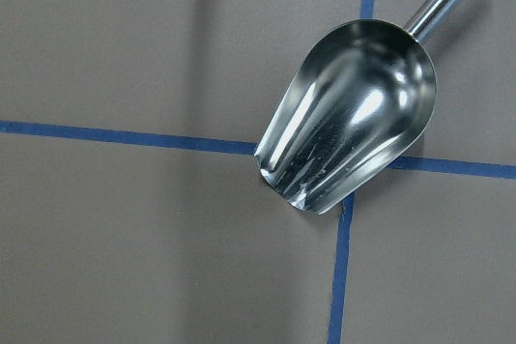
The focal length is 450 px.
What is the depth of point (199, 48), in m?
0.358
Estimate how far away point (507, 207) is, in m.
0.338
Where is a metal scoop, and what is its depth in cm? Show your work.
Pixel: (358, 103)
Opposite edges: (330, 34), (435, 99)
Size in pixels = sqrt((435 - 330)**2 + (99 - 34)**2) = 123 px
Actual size ~ 8.5 cm
Depth = focal length * actual size / size in pixels = 450 * 8.5 / 123 = 31.1 cm
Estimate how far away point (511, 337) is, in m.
0.335
